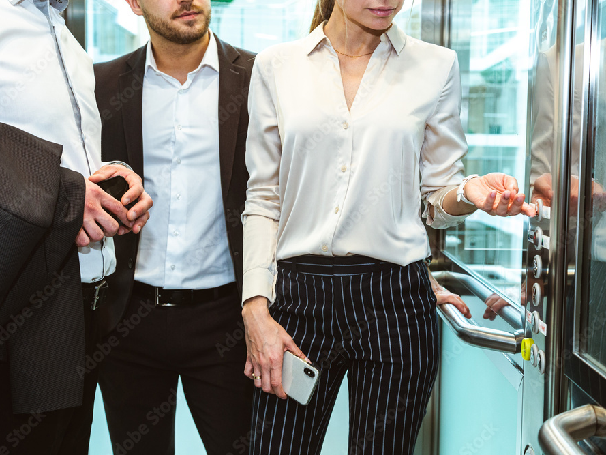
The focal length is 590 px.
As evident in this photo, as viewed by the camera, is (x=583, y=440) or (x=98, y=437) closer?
(x=583, y=440)

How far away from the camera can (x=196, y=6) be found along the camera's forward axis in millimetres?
1617

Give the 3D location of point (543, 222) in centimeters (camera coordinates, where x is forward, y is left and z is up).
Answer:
(97, -39, 1)

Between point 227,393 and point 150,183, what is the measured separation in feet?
2.07

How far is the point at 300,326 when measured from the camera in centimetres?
119

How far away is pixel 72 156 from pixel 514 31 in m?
1.08

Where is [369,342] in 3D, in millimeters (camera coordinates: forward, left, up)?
(1137, -128, -222)

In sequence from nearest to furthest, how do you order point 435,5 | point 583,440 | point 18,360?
point 583,440 → point 18,360 → point 435,5

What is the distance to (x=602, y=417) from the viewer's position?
0.79 metres

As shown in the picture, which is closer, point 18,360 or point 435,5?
point 18,360

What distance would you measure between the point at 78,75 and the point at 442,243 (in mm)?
1387

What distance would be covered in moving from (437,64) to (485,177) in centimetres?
29

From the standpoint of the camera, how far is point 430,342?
1166mm

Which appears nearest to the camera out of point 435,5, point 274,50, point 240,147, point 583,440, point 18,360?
point 583,440

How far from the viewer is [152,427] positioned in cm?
174

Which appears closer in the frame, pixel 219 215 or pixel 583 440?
pixel 583 440

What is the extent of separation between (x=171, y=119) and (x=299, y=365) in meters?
0.84

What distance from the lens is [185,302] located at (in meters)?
1.62

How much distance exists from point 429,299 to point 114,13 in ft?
5.66

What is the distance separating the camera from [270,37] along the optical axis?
2248mm

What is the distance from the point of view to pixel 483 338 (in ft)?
3.91

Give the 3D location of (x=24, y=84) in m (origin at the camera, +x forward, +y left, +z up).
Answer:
(1.19, 0.57, 0.29)

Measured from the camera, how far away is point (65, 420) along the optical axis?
1312 millimetres
